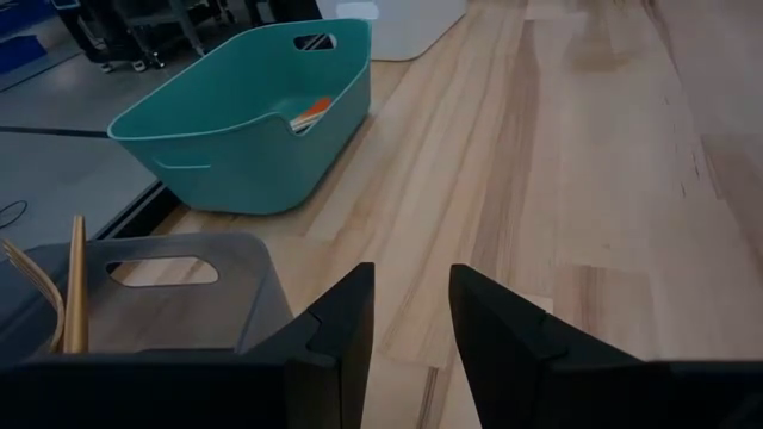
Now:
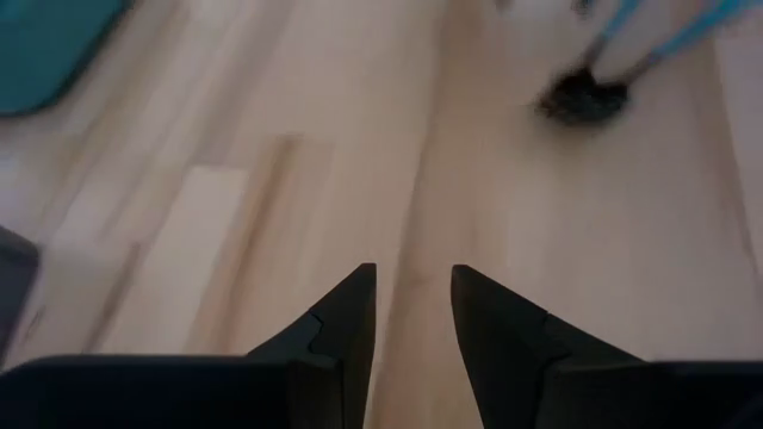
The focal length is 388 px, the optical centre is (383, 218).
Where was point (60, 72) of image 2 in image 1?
[315, 179]
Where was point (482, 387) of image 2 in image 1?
on the gripper
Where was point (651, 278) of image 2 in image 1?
out of view
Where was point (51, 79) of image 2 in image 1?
[309, 185]
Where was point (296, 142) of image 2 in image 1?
[596, 268]
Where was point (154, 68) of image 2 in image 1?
[399, 183]
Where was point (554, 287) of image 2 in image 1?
out of view
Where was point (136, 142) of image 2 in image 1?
[400, 251]
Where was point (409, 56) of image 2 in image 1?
[690, 194]
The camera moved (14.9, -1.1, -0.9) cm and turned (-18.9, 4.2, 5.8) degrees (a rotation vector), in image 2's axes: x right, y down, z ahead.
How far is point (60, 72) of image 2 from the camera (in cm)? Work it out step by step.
In image 1: (315, 179)
Lens distortion: small
Without the rotation = (315, 179) rotated by (18.9, -4.2, -5.8) degrees = (266, 48)
Parallax in x = 266 - 60 = 206 px
Pixels from centre = 266 - 383 = -117 px
Depth = (focal length · move right - pixels from centre · move ahead) / parallax = (388 · 14.9 - (-117) · (-0.9)) / 206 = (5781.2 - 105.3) / 206 = 5675.9 / 206 = 27.6 cm
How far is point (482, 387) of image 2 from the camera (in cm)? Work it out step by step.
In image 1: it moves with the camera, so can't triangulate
Depth by eye ≈ 8.3 cm
